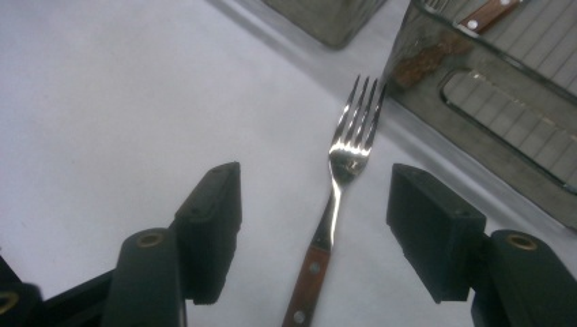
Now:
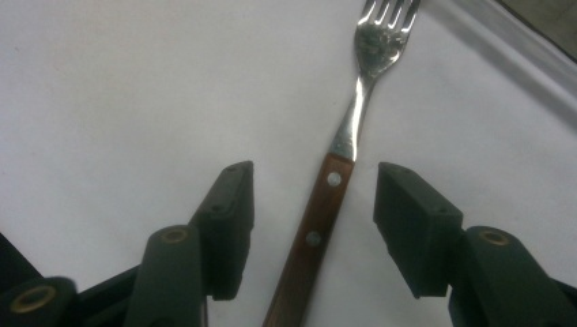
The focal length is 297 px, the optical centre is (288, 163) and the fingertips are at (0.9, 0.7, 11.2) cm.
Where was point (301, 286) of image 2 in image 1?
out of view
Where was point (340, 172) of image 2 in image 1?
[320, 262]
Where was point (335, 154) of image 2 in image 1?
[316, 247]
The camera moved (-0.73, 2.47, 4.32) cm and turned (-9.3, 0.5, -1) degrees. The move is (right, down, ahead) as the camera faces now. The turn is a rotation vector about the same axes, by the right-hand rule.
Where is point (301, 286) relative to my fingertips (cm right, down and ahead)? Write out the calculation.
In image 1: out of view, so can't triangulate
Depth ≈ 12.5 cm
Right of the camera = (x - centre x) · depth / focal length = (301 - 288) · 12.5 / 297 = 0.5 cm
Down from the camera = (y - centre y) · depth / focal length = (286 - 163) · 12.5 / 297 = 5.2 cm
From the fingertips = (right, down, depth) - fingertips = (0.5, 5.2, 12.5) - (0.9, 0.7, 11.2) = (-0.4, 4.5, 1.3) cm
If I closed now, would that point be between the fingertips? no
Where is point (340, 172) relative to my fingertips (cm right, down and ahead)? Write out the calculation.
In image 1: (320, 262)
Lens distortion: small
Without the rotation = (320, 262) rotated by (9.3, -0.5, 1) degrees = (315, 211)
Disparity in y = 211 - 172 = 39 px
Pixels from centre = 211 - 163 = 48 px
Depth = (focal length · move down - pixels from centre · move ahead) / disparity = (297 · 2.47 - 48 · 4.32) / 39 = (733.59 - 207.36) / 39 = 526.23 / 39 = 13.5 cm
Right of the camera = (x - centre x) · depth / focal length = (340 - 288) · 13.5 / 297 = 2.4 cm
Down from the camera = (y - centre y) · depth / focal length = (172 - 163) · 13.5 / 297 = 0.4 cm
From the fingertips = (right, down, depth) - fingertips = (2.4, 0.4, 13.5) - (0.9, 0.7, 11.2) = (1.5, -0.3, 2.3) cm
If I closed now, would that point be between the fingertips? no
